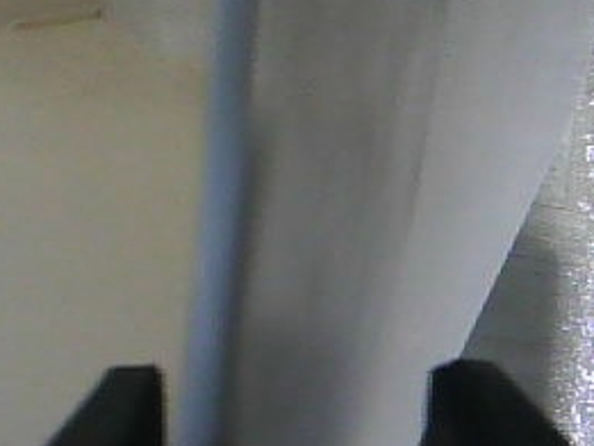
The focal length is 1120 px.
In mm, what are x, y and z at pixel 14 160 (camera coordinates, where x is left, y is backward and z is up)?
(96, -387, 22)

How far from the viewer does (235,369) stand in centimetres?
9.6

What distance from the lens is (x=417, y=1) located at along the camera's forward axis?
0.417 ft

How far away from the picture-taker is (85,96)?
1.532 ft

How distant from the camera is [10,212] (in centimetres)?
35.1

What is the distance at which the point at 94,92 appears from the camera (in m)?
0.48

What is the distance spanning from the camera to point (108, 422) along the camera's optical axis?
10.2 centimetres

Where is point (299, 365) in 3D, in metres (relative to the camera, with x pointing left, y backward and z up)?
(0.000, -0.113, -0.014)

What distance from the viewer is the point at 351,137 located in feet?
0.38

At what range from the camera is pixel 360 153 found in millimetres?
119

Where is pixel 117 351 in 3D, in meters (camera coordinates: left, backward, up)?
(0.048, -0.303, -0.034)

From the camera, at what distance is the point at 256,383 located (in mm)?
101
